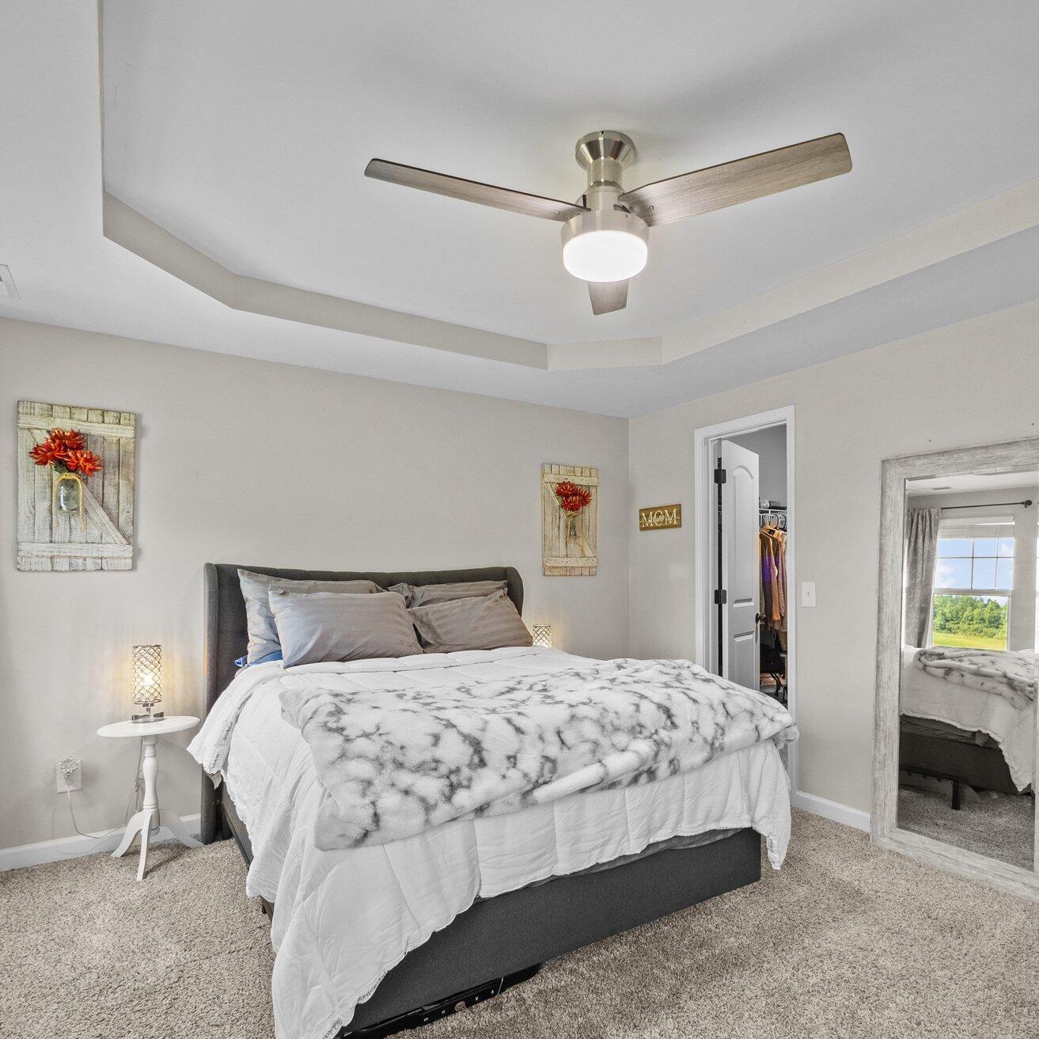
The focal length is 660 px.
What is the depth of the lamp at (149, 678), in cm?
288.8
